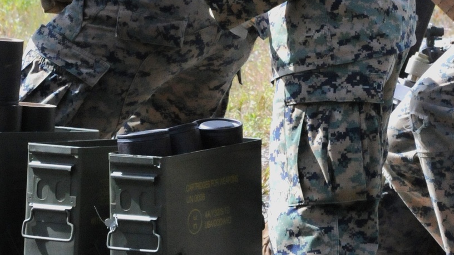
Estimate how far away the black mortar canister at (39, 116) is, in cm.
728.5
